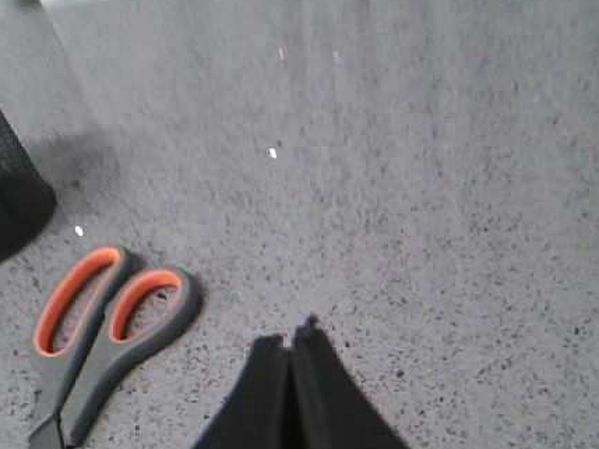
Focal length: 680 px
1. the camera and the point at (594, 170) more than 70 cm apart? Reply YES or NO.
NO.
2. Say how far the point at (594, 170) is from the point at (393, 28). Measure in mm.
192
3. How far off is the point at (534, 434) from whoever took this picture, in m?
0.255
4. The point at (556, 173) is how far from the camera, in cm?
34.3
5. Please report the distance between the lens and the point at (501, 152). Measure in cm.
36.2
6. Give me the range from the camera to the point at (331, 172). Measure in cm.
38.0
